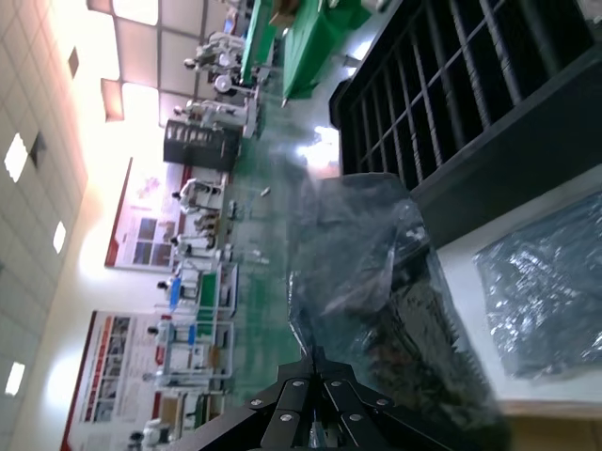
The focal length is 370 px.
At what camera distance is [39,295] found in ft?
19.592

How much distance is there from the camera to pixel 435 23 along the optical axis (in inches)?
20.29

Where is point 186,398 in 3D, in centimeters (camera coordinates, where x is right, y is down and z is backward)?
(-178.6, 280.4, -586.1)

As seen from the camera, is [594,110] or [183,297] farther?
[183,297]

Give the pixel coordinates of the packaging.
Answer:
(376,281)

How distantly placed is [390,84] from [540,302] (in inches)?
15.66

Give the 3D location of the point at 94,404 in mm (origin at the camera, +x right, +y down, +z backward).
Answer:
(-3430, 3045, -6140)

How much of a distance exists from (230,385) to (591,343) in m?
6.136

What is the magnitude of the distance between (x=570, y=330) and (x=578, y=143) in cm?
19.1

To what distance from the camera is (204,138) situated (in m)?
7.191

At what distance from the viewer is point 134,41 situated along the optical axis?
677.7 centimetres

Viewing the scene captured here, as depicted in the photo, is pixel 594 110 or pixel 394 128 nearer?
pixel 594 110

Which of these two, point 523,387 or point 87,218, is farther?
point 87,218

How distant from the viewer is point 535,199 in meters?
0.459

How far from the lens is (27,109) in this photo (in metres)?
4.969

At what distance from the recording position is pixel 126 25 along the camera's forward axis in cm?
651.9

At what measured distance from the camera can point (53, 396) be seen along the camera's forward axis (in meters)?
6.052

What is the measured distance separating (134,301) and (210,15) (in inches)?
208.63
